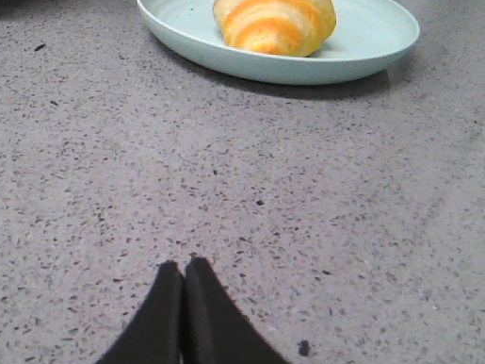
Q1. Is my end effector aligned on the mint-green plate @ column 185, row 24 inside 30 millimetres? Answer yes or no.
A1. No

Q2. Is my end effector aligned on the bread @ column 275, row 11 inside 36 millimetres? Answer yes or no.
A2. No

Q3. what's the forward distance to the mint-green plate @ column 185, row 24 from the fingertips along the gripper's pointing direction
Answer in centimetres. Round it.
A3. 28 centimetres

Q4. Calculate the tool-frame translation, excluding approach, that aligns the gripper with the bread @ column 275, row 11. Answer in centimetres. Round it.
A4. 6 centimetres right, then 6 centimetres up

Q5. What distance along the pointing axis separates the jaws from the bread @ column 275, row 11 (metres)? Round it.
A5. 0.21 metres

